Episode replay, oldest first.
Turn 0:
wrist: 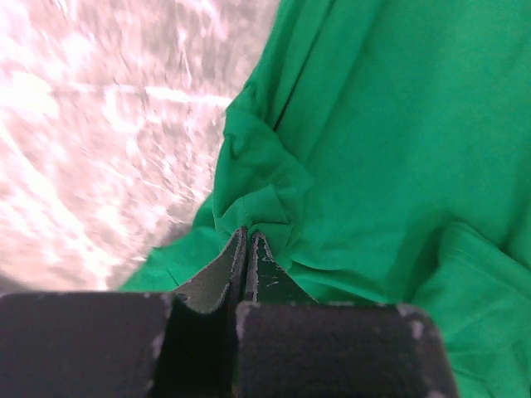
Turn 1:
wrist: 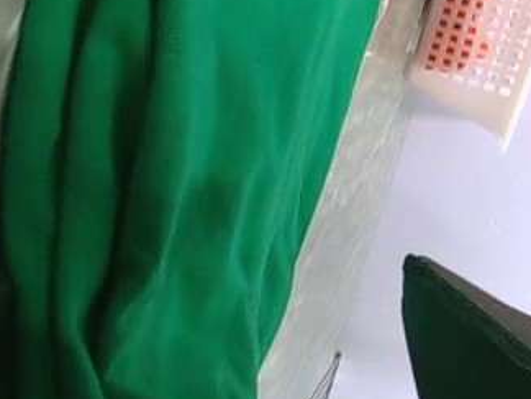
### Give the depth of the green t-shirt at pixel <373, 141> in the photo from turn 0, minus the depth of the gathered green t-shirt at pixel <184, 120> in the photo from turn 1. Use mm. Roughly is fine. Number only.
66

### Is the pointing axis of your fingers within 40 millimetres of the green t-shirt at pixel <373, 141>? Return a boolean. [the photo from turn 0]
False

